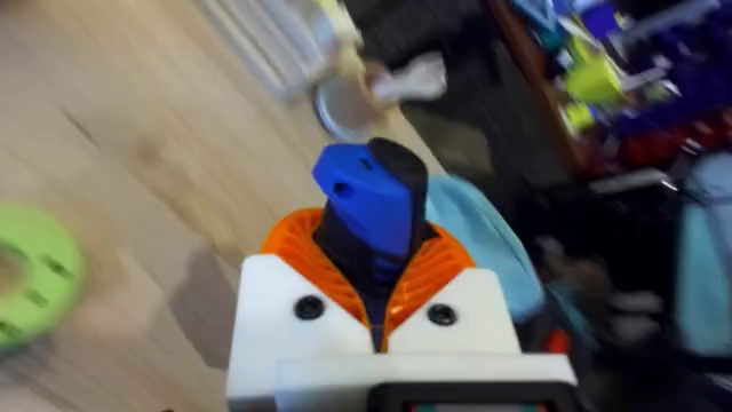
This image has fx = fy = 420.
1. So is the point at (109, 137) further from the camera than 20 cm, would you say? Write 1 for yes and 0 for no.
1
